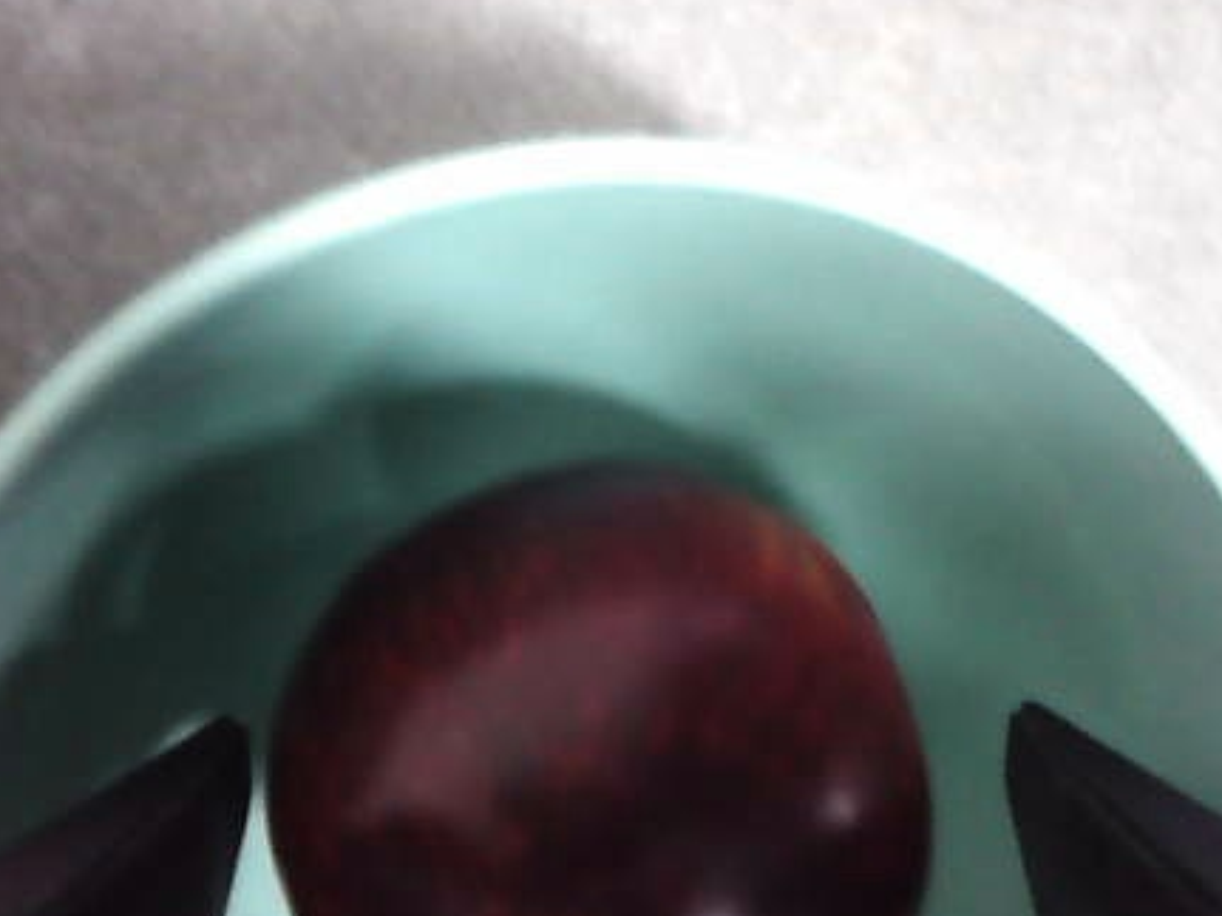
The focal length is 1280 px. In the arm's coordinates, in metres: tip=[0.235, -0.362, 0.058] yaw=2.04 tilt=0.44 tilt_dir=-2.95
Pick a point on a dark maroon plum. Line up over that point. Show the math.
Dark maroon plum: pixel (599, 795)
Where the gripper would land: (644, 747)
Offset right in the image ≈ -0.006 m
Offset up in the image ≈ 0.001 m
Image right, in the arm's axes = (cos(yaw), sin(yaw)) = (cos(2.04), sin(2.04)) = (-0.452, 0.892)
Image up, in the arm's axes = (-sin(yaw), cos(yaw)) = (-0.892, -0.452)
Move = offset right * image right + offset up * image up = -0.006 * (-0.452, 0.892) + 0.001 * (-0.892, -0.452) = (0.002, -0.006) m
Goal = tip + move = (0.235, -0.362) + (0.002, -0.006) = (0.237, -0.368) m
Distance to move = sqrt(0.002^2 + (-0.006)^2) = 0.006 m
Lined up before the move (within 0.02 m)? 0.006 < 0.02, so yes
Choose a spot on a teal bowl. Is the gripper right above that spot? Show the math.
Teal bowl: pixel (642, 296)
Where the gripper would land: (644, 747)
Offset right in the image ≈ 0.000 m
Offset up in the image ≈ 0.044 m
Image right, in the arm's axes = (cos(yaw), sin(yaw)) = (cos(2.04), sin(2.04)) = (-0.452, 0.892)
Image up, in the arm's axes = (-sin(yaw), cos(yaw)) = (-0.892, -0.452)
Move = offset right * image right + offset up * image up = 0.000 * (-0.452, 0.892) + 0.044 * (-0.892, -0.452) = (-0.039, -0.020) m
Goal = tip + move = (0.235, -0.362) + (-0.039, -0.020) = (0.196, -0.382) m
Distance to move = sqrt((-0.039)^2 + (-0.020)^2) = 0.044 m
Lined up (within 0.02 m)? 0.044 >= 0.02, so no
